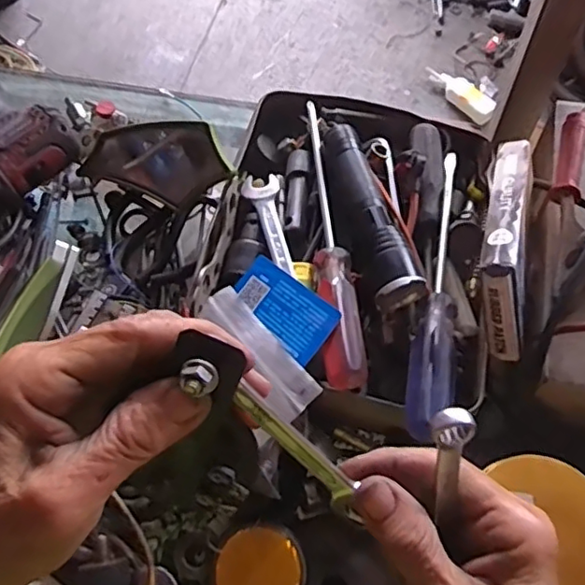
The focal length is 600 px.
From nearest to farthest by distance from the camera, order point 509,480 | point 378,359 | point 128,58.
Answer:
point 509,480 → point 378,359 → point 128,58

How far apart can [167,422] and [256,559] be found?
0.184 meters

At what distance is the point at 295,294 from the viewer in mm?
388

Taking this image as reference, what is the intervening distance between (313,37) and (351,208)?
184.0 cm

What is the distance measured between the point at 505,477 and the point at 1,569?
0.264 m

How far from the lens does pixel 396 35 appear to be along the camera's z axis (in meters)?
2.106

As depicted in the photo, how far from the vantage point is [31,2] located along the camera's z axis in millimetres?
2241

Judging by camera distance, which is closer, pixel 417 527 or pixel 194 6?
pixel 417 527

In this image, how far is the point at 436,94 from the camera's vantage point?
76.41 inches

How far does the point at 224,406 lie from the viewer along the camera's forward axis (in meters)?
0.218

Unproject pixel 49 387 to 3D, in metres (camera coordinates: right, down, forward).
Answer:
(-0.083, 0.032, 0.204)

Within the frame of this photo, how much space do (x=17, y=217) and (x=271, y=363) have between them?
0.943 ft

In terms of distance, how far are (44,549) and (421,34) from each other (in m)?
2.237

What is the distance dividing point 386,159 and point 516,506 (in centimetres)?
28.0

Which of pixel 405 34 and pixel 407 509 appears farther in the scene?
pixel 405 34

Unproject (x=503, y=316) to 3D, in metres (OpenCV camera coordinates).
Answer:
(0.121, 0.014, 0.342)

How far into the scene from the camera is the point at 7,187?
45.7cm

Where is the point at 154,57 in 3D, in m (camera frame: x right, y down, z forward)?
(-0.479, -0.816, 2.068)

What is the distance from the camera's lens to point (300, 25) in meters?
2.092

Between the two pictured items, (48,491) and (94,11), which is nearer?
(48,491)

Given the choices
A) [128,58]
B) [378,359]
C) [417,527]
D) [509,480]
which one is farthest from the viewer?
[128,58]

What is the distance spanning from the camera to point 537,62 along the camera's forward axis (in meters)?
0.433

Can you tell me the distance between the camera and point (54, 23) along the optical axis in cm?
217.8
